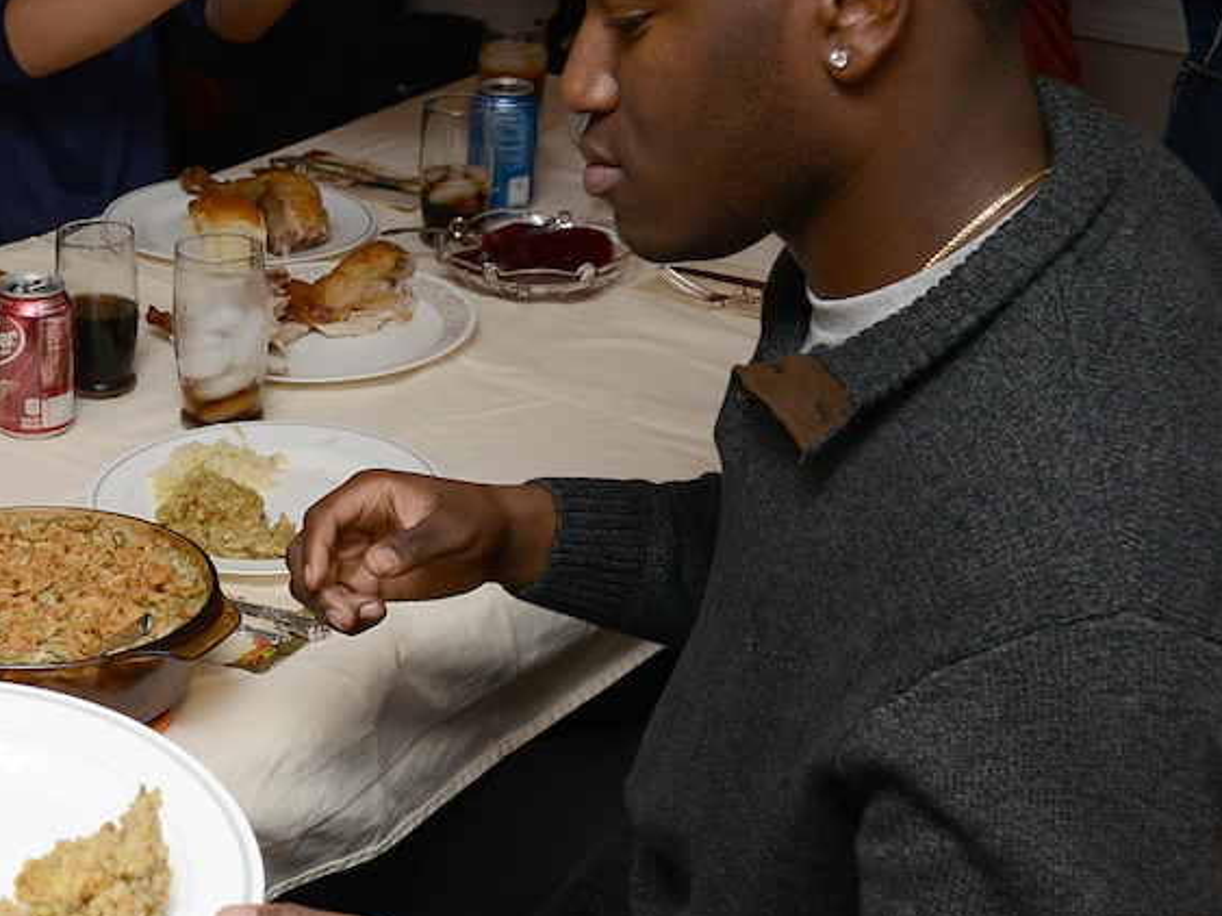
From this vantage point, how far off is the glass of soda @ (220, 326), in m?
2.02 m

How far is the glass of soda @ (220, 326) to the small glass dish @ (532, 252), in m?
0.37 m

How do the small glass dish @ (532, 252) and pixel (921, 413) compare, which is closer to the camera?
pixel (921, 413)

Say the depth of pixel (873, 9). Answer in m.
1.49 m

what depth is pixel (1088, 695) at
Answer in m.
1.40 m

Tell me how far into the scene pixel (1125, 795) sits, measured from the camera. Answer in m.
1.39 m

